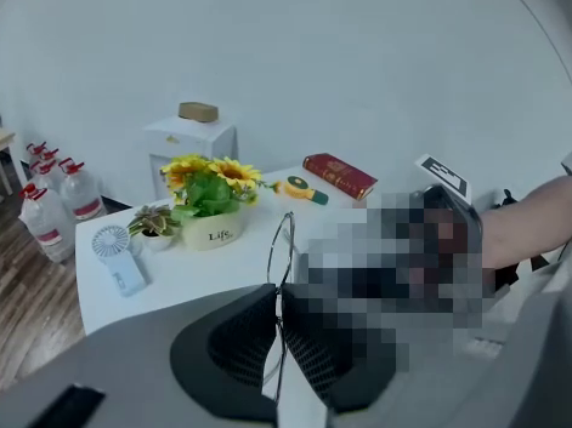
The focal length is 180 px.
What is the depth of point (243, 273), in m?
0.313
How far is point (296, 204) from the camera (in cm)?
53.4
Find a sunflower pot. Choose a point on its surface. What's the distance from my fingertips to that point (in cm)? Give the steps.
Where the fingertips would meet: pixel (293, 274), depth ≈ 11.0 cm
Sunflower pot: pixel (203, 233), depth ≈ 31.2 cm
Ahead = object depth − fingertip depth = 31.2 − 11.0 = 20.2 cm
Right of the fingertips ≈ -14.7 cm
Down from the fingertips ≈ 2.5 cm
Straight-line distance = √(ahead² + right² + down²) = √(20.2² + (-14.7)² + 2.5²) = 25.1 cm
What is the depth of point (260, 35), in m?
0.647
